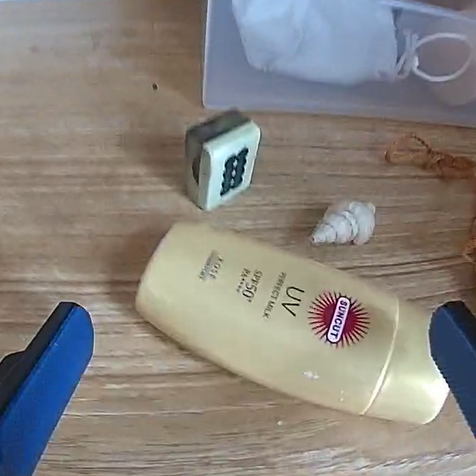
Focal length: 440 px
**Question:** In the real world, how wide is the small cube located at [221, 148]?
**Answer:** 28mm

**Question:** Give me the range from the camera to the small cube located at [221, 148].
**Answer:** 154mm

